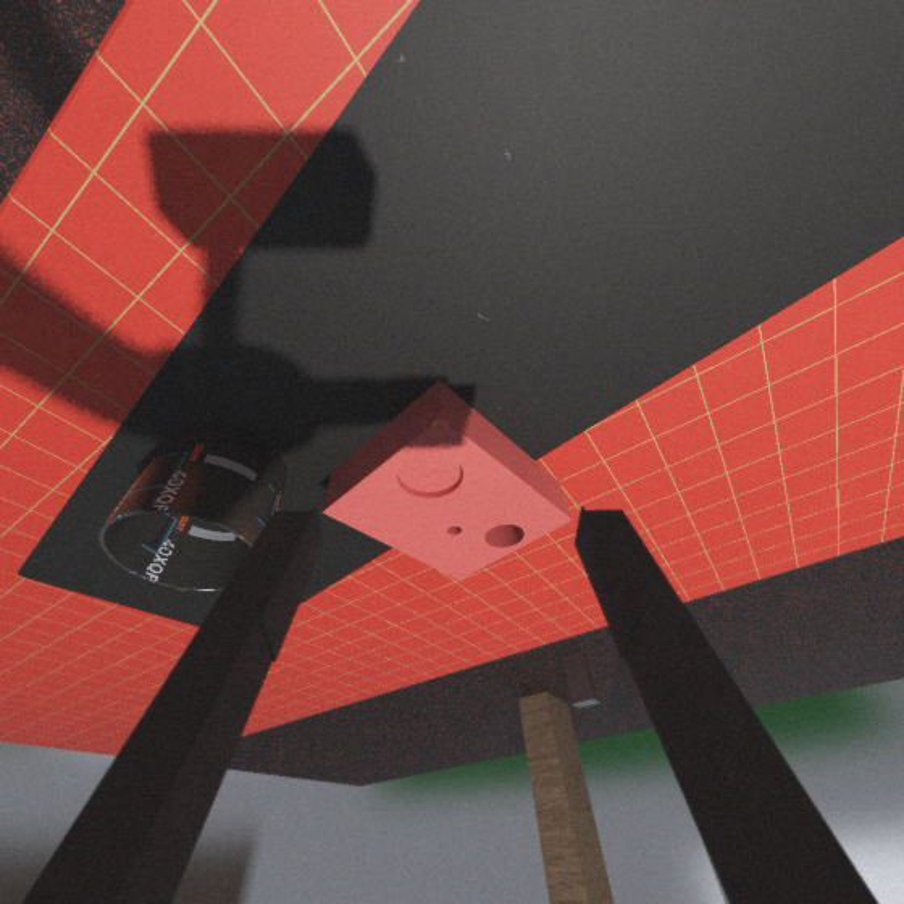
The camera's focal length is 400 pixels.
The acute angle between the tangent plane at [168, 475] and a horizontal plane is 89 deg.
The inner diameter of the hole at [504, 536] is 0.03 metres.
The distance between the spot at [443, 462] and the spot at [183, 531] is 0.17 metres.
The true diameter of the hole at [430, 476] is 0.04 metres.
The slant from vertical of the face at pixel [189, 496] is 0 deg.
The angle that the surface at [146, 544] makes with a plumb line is 0 deg.
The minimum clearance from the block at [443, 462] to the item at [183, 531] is 0.03 metres.
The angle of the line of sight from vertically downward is 43 deg.
